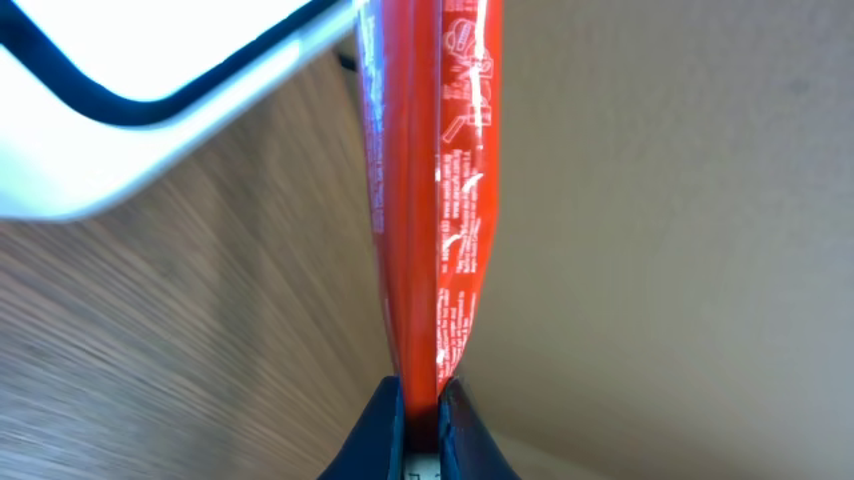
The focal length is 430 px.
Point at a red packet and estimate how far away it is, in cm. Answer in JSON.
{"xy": [429, 39], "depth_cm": 6.8}
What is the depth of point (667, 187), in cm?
20.8
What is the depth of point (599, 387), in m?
0.42
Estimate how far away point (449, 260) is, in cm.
7.6
